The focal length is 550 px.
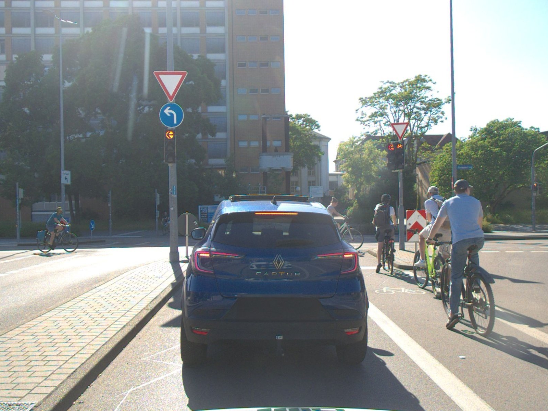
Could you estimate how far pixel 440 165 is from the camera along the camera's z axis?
46.1 metres

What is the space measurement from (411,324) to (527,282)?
190 inches

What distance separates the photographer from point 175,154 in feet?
174

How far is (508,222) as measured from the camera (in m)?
44.5

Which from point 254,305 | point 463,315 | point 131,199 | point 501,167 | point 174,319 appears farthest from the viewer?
point 131,199

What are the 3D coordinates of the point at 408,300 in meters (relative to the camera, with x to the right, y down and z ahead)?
(2.18, 1.47, 8.97)

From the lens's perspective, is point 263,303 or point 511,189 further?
point 511,189

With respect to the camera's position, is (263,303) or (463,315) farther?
(463,315)

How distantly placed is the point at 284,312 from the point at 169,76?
32.7 feet

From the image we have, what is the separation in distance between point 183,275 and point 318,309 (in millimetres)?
6666

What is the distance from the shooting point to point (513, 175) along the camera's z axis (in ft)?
136

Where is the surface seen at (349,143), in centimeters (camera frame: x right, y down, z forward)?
(1074, -840, 7883)

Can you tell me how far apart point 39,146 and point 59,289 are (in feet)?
140

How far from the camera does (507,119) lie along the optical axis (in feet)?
156

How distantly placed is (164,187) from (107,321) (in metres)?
47.1

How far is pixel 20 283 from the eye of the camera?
38.1ft

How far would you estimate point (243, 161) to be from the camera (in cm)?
7943

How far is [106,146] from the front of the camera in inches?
1976

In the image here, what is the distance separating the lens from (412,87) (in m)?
69.9

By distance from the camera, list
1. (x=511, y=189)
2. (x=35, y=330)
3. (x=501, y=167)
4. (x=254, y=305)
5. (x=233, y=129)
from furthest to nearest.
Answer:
(x=233, y=129)
(x=511, y=189)
(x=501, y=167)
(x=35, y=330)
(x=254, y=305)

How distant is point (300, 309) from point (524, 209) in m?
46.7

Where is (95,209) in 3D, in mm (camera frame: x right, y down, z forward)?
(-21279, 437, 65791)

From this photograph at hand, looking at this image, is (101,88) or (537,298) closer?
(537,298)
